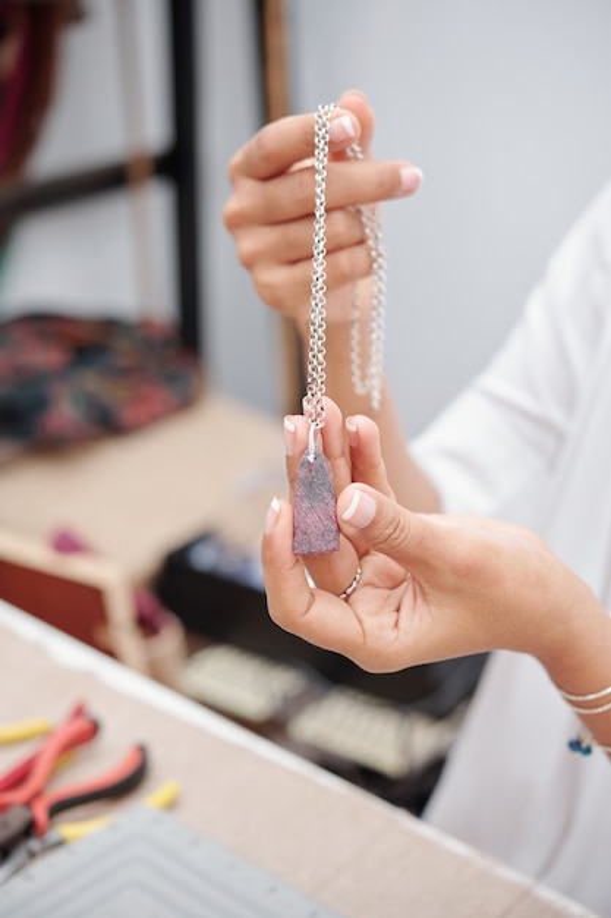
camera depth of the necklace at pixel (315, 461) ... 71 cm
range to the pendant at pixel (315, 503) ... 70 cm
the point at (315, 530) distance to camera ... 70 cm
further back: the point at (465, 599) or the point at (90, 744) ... the point at (90, 744)
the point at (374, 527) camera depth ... 67 cm
